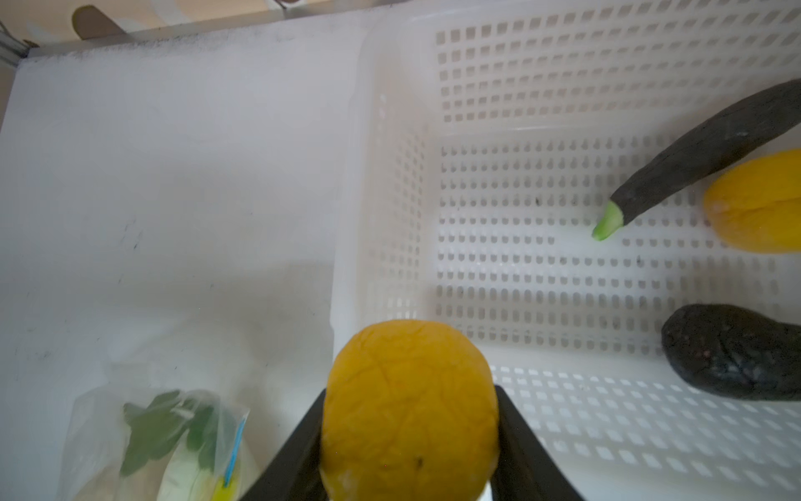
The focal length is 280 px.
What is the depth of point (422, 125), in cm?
25.2
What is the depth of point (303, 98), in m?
0.326
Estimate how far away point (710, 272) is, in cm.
21.3
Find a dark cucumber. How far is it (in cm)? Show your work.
Location: (710, 151)
Edges: (683, 135), (707, 175)
Apparent size = √((707 - 683)² + (175 - 135)²) = 47 px
True size ≈ 3.2 cm
Distance from the camera = focal length · true size / apparent size = 280 · 3.2 / 47 = 19.1 cm
